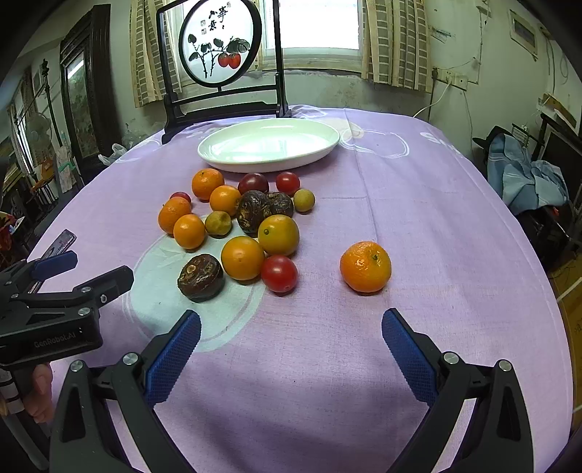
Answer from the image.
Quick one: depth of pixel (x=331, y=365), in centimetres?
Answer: 13.9 cm.
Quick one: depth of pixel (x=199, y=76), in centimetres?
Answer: 46.3 cm.
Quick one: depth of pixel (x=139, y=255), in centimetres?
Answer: 22.1 cm.
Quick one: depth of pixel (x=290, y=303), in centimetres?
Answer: 17.7 cm.
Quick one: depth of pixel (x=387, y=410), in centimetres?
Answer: 11.0 cm.
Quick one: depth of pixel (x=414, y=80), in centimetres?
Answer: 67.0 cm.
